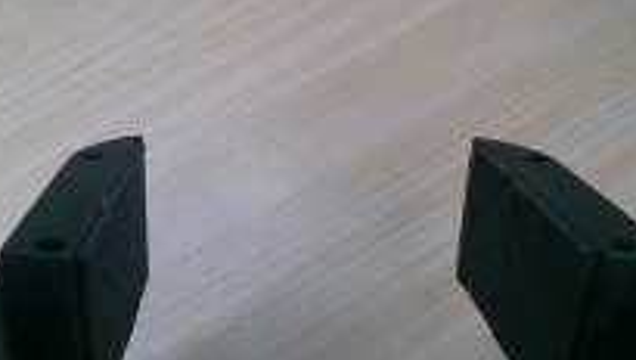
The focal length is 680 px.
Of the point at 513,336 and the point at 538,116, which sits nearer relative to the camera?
the point at 513,336

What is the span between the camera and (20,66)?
0.503 ft

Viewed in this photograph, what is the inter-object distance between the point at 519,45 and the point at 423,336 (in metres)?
0.082

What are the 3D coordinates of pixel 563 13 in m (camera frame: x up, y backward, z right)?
(0.043, -0.179, 0.063)

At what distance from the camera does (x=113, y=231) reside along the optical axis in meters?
0.084

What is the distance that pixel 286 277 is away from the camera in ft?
0.436

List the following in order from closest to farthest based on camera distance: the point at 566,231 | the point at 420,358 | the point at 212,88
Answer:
the point at 566,231 < the point at 420,358 < the point at 212,88

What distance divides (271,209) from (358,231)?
0.019 metres

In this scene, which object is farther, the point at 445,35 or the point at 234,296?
the point at 445,35

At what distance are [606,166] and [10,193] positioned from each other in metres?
0.130

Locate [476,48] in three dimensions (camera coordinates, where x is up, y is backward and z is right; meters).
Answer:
(0.032, -0.170, 0.038)

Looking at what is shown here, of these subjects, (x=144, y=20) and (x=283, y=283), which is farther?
(x=144, y=20)

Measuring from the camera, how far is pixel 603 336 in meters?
0.078

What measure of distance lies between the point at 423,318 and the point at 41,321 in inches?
3.11

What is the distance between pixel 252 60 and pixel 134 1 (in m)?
0.035

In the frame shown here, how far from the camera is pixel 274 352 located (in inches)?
4.91

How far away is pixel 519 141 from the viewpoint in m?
0.157

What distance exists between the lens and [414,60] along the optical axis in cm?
16.6

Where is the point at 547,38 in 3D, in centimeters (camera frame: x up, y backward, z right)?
(3.5, -17.4, 5.7)

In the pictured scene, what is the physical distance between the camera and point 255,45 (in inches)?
6.44

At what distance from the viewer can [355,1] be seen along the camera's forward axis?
175 millimetres

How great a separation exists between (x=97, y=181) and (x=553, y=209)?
0.191ft

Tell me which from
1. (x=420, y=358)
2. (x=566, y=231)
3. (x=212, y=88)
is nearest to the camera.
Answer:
(x=566, y=231)
